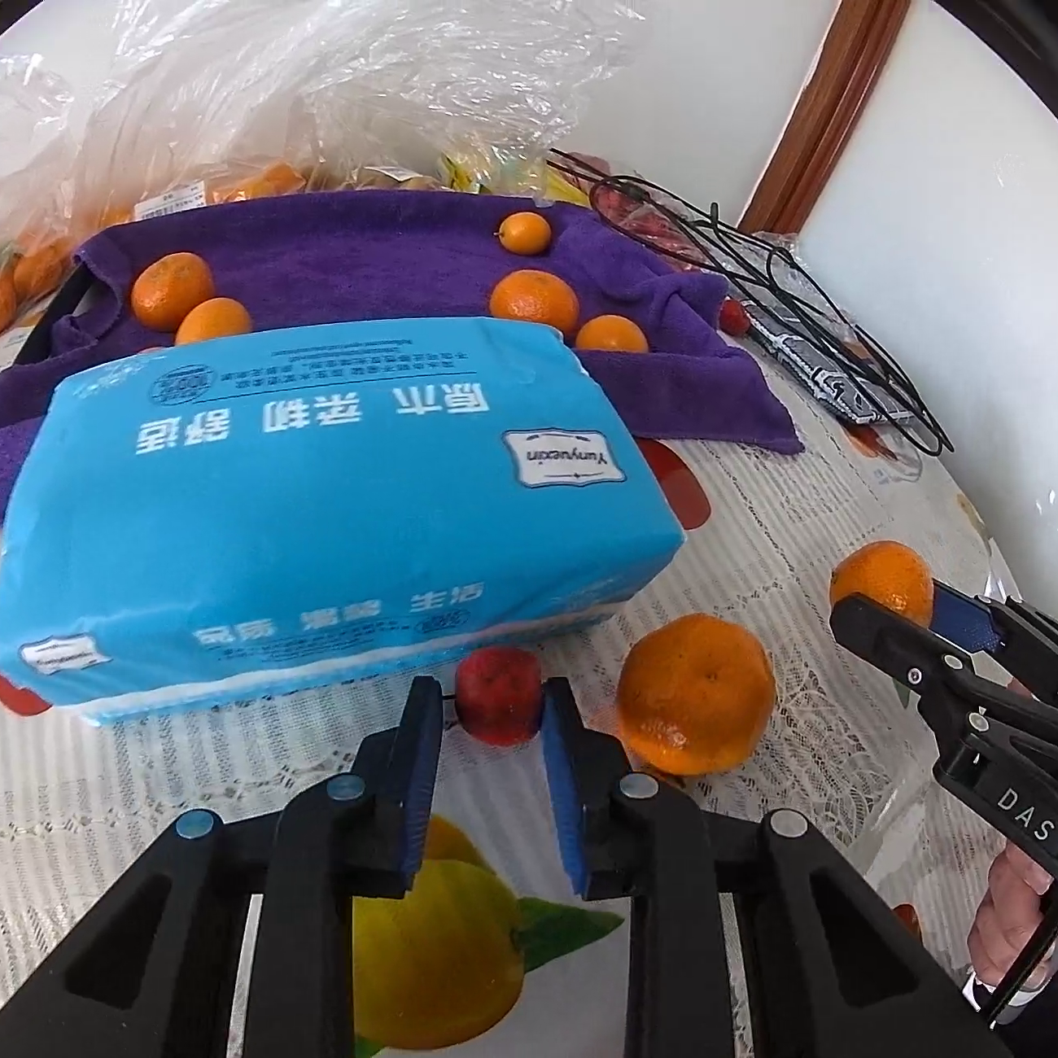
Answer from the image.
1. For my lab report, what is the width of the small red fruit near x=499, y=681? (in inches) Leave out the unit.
0.8
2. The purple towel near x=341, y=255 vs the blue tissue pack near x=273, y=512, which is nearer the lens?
blue tissue pack
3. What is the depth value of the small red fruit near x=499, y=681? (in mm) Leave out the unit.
112
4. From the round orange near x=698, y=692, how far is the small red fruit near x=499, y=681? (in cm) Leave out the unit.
4.8
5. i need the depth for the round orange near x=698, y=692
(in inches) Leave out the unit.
4.3
